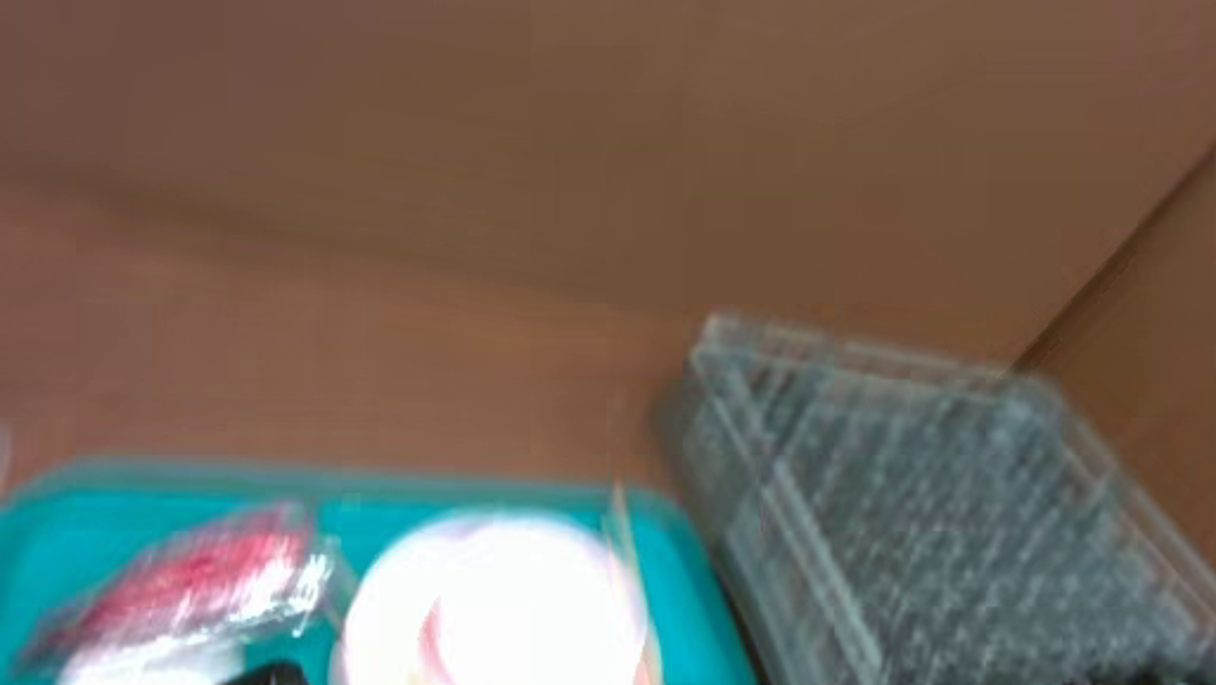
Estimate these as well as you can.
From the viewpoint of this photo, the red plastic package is 39 cm away.
